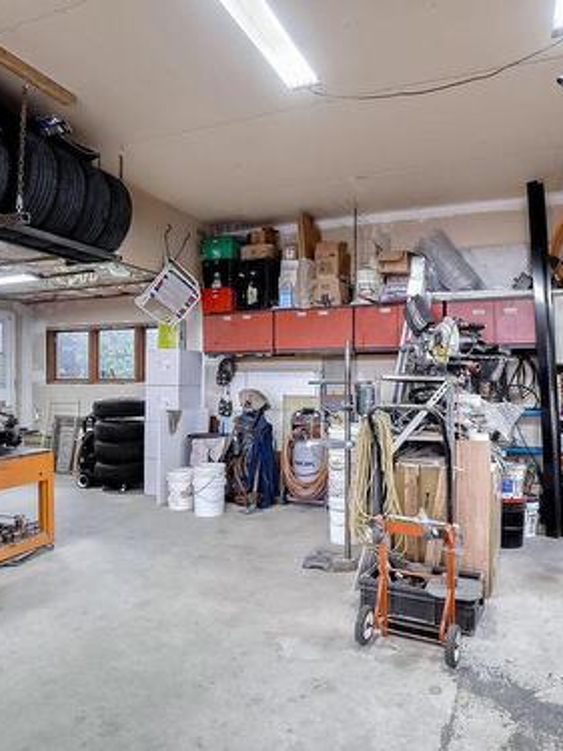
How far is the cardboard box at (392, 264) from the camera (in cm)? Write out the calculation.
Edges: (377, 262), (410, 262)
Actual size ~ 36.0 cm
Size in pixels = 410 - 377 = 33 px
Focal length ~ 510 px
Distance = focal length * actual size / size in pixels = 510 * 36.0 / 33 = 556.4 cm
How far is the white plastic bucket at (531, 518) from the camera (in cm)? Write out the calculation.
Edges: (532, 500), (531, 537)
Actual size ~ 36.1 cm
Size in pixels = sqrt((532 - 531)**2 + (537 - 500)**2) = 37 px
Distance = focal length * actual size / size in pixels = 510 * 36.1 / 37 = 497.6 cm
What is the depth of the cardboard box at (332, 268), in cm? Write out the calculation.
Edges: (315, 266), (350, 269)
Actual size ~ 40.6 cm
Size in pixels = sqrt((350 - 315)**2 + (269 - 266)**2) = 35 px
Distance = focal length * actual size / size in pixels = 510 * 40.6 / 35 = 591.6 cm
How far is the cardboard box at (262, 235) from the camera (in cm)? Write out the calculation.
Edges: (246, 236), (279, 237)
Actual size ~ 40.0 cm
Size in pixels = sqrt((279 - 246)**2 + (237 - 236)**2) = 33 px
Distance = focal length * actual size / size in pixels = 510 * 40.0 / 33 = 618.2 cm
